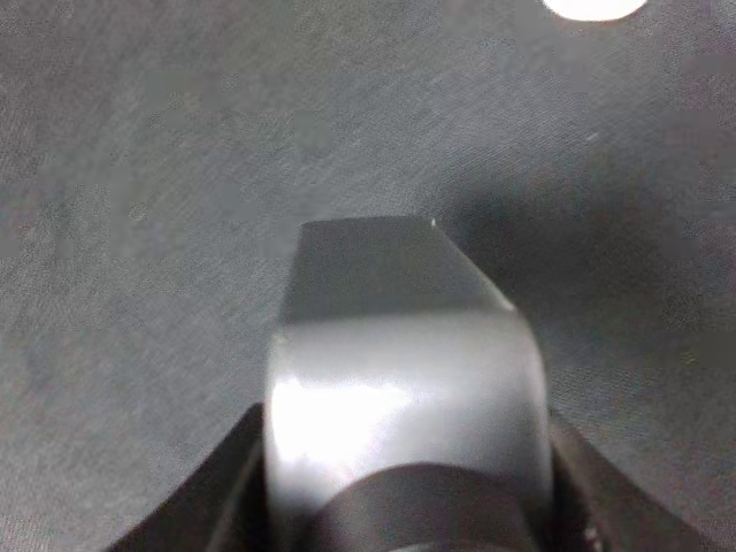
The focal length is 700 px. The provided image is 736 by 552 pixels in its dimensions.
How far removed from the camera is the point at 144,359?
31.6 cm

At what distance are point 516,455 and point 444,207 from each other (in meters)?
0.23

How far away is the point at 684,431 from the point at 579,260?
10.0 cm

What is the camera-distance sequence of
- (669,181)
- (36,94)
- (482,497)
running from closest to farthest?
(482,497) < (36,94) < (669,181)

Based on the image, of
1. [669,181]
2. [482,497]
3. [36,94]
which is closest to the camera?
[482,497]

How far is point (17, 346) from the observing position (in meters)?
0.31

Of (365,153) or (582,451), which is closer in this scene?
(582,451)

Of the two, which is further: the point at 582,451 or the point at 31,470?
the point at 31,470

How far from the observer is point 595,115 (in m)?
0.32

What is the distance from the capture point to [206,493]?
0.08 m

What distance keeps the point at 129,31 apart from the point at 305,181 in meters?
0.10

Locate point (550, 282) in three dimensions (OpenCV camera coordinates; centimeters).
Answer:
(8.5, 0.5, 32.7)

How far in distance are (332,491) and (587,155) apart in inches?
10.56

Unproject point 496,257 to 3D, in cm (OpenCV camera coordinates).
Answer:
(5.9, -0.7, 32.3)

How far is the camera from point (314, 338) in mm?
92

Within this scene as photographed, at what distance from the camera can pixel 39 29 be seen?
295 millimetres

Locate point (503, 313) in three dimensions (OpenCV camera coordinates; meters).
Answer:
(0.018, 0.006, 0.095)

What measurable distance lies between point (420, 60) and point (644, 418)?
0.20 meters

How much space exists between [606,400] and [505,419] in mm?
269

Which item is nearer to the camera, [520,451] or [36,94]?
[520,451]

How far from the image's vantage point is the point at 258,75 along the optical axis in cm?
30.4

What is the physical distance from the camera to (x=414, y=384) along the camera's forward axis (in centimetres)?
8.8

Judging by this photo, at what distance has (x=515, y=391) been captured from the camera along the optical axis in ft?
0.29
